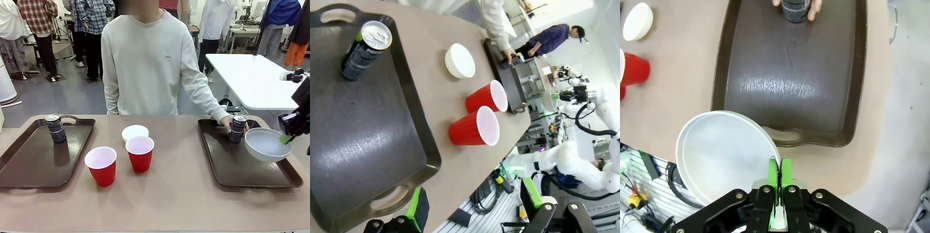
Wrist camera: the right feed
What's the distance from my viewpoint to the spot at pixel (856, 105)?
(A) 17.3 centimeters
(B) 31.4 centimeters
B
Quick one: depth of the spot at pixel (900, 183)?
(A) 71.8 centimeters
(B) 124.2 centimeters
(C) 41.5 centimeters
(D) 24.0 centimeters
B
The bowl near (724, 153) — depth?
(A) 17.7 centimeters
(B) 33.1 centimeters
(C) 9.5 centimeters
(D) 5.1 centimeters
A
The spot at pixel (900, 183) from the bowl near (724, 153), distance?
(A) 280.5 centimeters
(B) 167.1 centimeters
B
